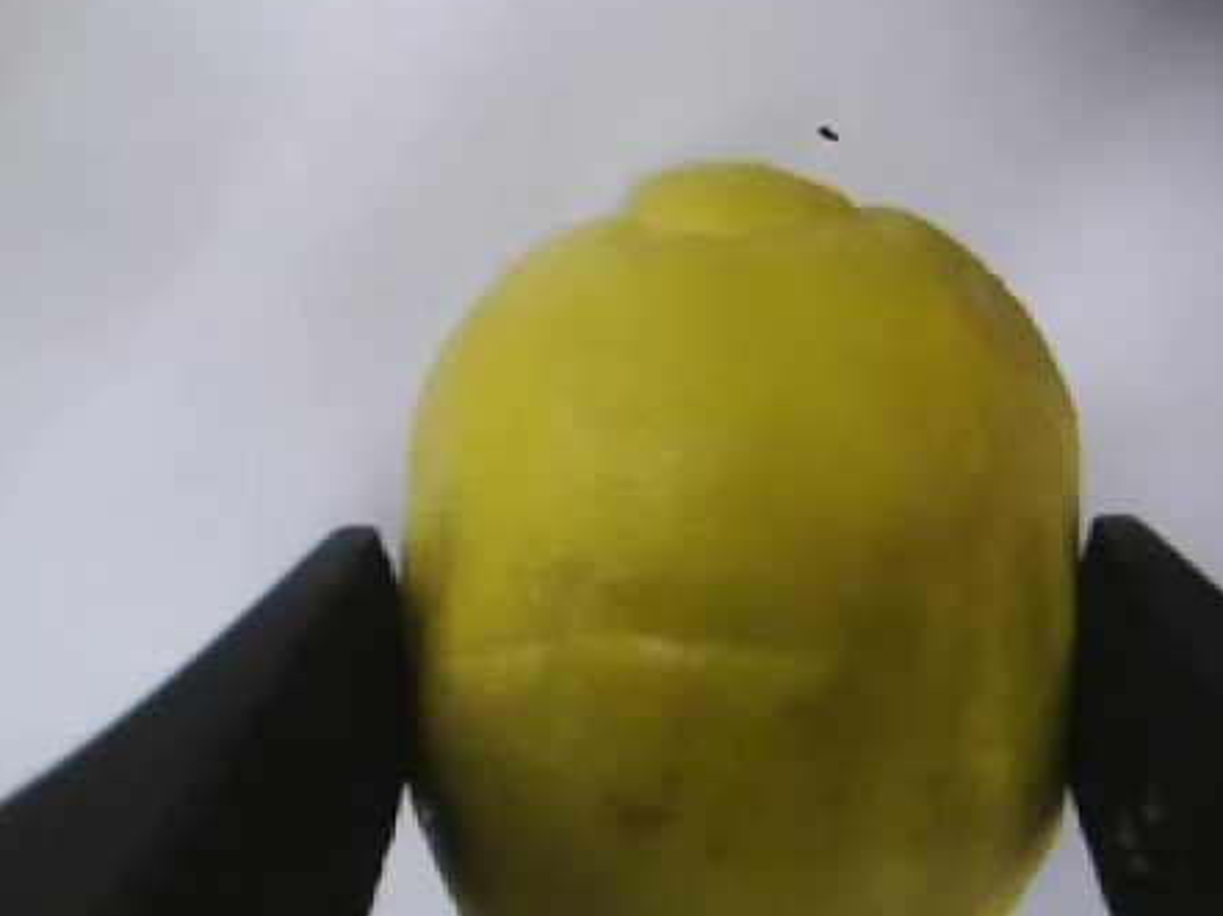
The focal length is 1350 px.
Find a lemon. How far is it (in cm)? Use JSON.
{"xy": [740, 538], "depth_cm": 9.5}
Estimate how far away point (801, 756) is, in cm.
9.7
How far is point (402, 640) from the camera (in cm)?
11.6
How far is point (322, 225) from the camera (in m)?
0.177
